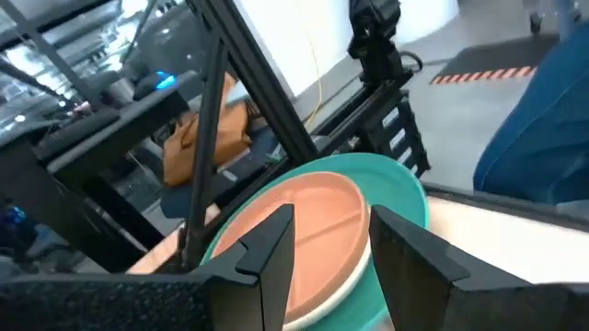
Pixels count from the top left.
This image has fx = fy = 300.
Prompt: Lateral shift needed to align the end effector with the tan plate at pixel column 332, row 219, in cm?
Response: right 2.5 cm

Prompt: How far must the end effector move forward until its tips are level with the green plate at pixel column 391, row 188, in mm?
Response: about 178 mm

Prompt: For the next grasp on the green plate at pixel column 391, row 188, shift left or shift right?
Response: right

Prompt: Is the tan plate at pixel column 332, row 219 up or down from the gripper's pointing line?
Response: down

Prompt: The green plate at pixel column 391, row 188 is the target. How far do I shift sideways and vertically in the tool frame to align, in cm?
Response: right 8.4 cm, then down 6.7 cm

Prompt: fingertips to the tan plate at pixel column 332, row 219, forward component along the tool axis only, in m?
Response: about 0.165 m

